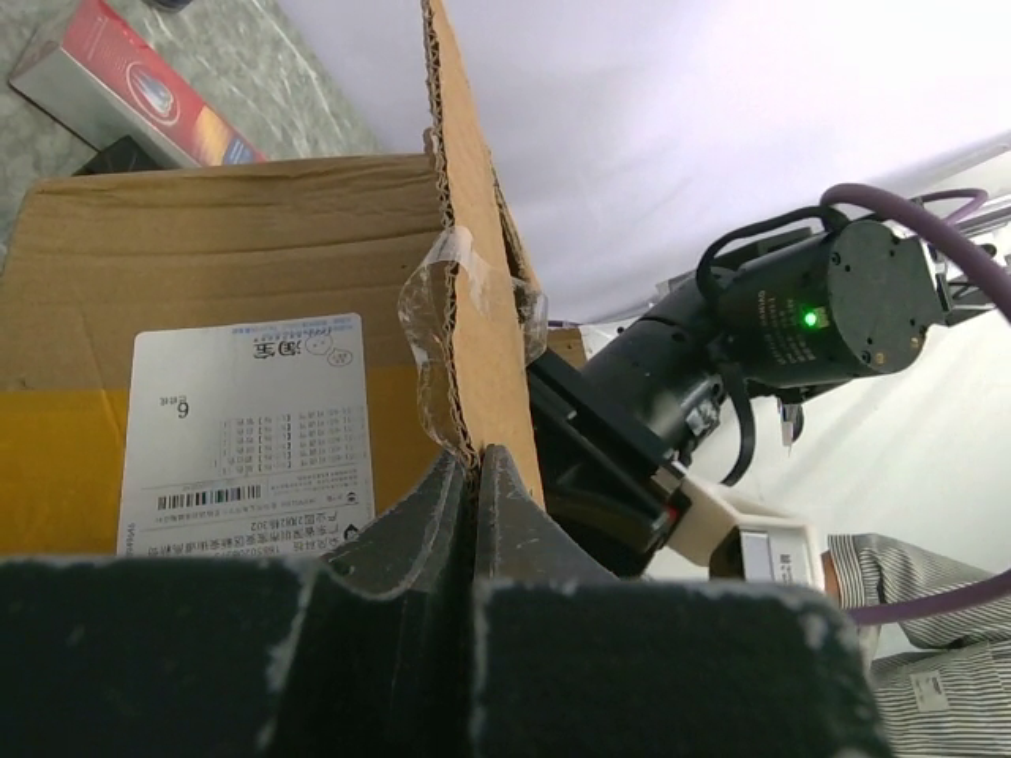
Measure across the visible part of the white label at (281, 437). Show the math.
Real size ≈ 8.4 cm
Edges: (126, 448), (367, 431)
Apparent size = √((367 − 126)² + (448 − 431)²) = 242 px
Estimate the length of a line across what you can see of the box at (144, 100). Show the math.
Real size ≈ 6.4 cm
Edges: (97, 149), (173, 71)
Apparent size = √((173 − 97)² + (149 − 71)²) = 109 px
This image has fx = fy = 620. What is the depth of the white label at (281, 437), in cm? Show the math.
Distance = focal length × real size / apparent size = 620 × 8.4 / 242 = 21.5 cm
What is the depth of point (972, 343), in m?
1.030
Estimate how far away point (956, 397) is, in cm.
111.2
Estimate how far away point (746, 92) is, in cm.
69.8
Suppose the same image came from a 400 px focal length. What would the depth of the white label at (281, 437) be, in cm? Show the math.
Distance = focal length × real size / apparent size = 400 × 8.4 / 242 = 13.9 cm
